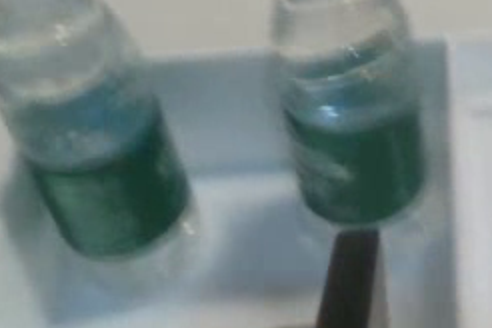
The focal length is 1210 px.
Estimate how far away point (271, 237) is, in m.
0.59
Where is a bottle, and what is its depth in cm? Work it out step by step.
Position in the image: (341, 35)
Opposite edges: (276, 68), (410, 48)
Apparent size = √((410 − 276)² + (68 − 48)²) = 135 px
Physical size ≈ 5.6 cm
Distance from the camera = focal length × physical size ÷ apparent size = 1210 × 5.6 ÷ 135 = 50.2 cm
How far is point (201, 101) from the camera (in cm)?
58.0
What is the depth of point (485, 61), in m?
0.57
